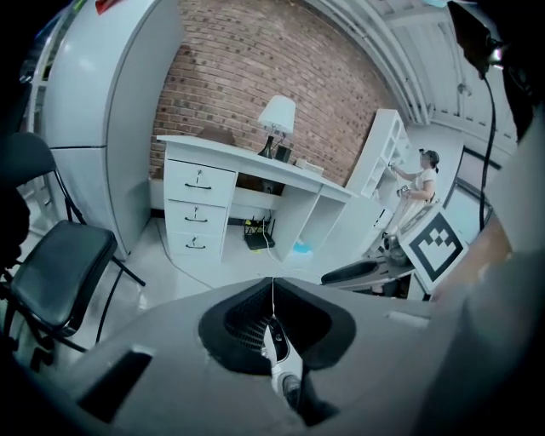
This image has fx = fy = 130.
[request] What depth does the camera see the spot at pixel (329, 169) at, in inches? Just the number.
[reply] 56.5
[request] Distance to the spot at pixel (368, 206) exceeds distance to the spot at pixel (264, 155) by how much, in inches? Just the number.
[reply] 21.6
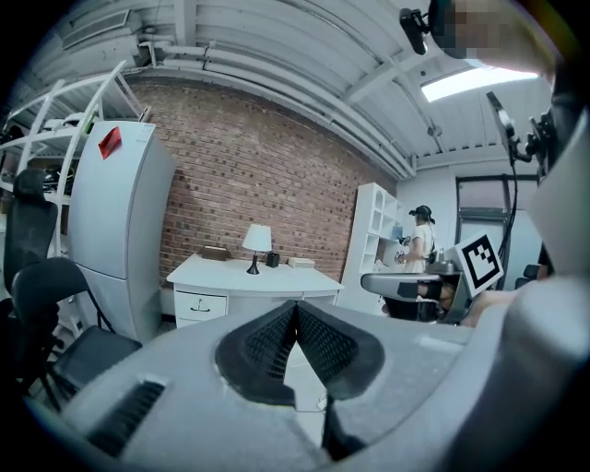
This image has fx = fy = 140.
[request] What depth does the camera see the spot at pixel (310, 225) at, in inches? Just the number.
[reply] 63.7
